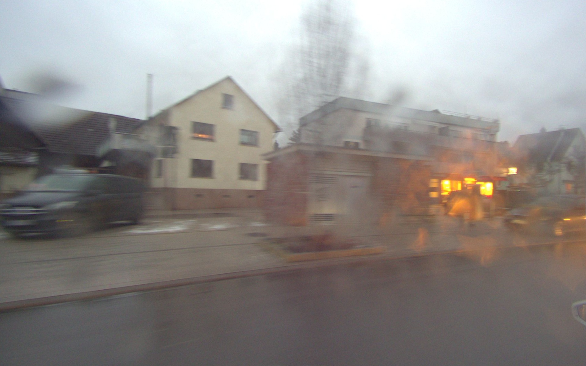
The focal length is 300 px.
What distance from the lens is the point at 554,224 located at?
1057 centimetres

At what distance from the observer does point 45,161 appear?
28993 mm

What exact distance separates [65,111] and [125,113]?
6.00 metres

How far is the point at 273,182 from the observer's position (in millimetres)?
13783

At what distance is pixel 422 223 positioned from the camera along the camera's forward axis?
12980mm

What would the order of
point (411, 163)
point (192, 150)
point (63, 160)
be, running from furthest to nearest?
point (63, 160), point (192, 150), point (411, 163)

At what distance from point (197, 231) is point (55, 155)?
95.5 ft

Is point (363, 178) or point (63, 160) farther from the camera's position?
point (63, 160)

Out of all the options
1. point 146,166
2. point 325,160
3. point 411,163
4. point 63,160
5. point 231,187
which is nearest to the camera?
point 325,160

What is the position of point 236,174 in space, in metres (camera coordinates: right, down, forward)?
(-4.73, -0.80, 24.19)

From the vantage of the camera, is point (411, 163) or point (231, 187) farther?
point (231, 187)

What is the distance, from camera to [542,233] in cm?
1043

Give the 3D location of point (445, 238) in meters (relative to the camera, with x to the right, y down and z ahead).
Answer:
(4.55, 1.56, 9.09)

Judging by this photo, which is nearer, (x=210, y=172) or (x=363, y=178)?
(x=363, y=178)

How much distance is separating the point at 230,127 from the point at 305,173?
14.2 metres

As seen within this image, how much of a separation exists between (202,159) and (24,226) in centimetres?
1525

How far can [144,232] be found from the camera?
28.1ft

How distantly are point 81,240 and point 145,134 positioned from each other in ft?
64.9

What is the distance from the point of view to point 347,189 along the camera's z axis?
12.4 metres

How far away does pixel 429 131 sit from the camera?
3275 cm

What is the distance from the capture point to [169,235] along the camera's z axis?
8.20 m

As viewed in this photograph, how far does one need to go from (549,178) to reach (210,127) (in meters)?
49.1

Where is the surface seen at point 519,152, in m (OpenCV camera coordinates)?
(13.83, -1.97, 18.57)
